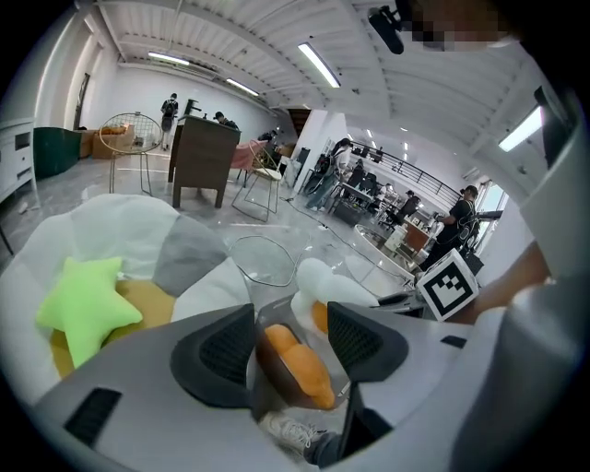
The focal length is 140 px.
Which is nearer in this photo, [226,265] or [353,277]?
[226,265]

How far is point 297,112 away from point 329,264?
18.060ft

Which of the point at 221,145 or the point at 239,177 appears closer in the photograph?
the point at 221,145

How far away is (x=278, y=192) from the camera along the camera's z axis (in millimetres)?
2890

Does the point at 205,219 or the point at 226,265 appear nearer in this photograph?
the point at 226,265

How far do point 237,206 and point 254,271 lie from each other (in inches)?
38.36

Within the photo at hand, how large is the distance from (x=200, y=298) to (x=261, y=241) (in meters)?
0.792

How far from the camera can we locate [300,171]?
12.483 feet

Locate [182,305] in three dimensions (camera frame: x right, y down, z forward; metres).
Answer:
(-0.325, 0.206, 0.327)

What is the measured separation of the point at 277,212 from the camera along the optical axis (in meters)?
1.827

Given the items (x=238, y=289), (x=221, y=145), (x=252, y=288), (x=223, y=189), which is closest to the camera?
(x=238, y=289)

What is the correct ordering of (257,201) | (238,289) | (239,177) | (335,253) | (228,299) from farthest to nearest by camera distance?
(239,177), (257,201), (335,253), (238,289), (228,299)

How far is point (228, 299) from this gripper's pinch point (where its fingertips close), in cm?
35.5

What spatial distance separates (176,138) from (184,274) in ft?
5.426

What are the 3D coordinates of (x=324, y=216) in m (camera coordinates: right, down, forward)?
(0.691, -0.423, 2.744)

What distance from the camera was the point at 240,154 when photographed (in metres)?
1.870

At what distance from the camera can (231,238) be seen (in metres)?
0.996

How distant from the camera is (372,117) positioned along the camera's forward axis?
8.049 ft

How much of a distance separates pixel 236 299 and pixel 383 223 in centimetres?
402.6

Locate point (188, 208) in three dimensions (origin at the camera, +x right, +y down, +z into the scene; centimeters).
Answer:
(-91.1, -25.3, 106.4)

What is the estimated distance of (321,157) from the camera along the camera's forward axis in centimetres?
358.6

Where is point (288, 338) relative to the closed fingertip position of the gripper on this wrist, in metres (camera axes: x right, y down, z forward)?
(-0.015, 0.229, 0.224)

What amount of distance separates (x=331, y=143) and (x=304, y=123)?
1.246m

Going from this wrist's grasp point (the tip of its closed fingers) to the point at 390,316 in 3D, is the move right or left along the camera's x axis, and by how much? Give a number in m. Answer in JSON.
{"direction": "right", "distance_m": 0.046}

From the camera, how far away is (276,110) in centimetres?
414.0

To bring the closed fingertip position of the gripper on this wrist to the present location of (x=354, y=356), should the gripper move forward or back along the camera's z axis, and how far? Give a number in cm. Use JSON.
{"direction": "back", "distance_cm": 4.7}

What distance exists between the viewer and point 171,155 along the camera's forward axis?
1159 mm
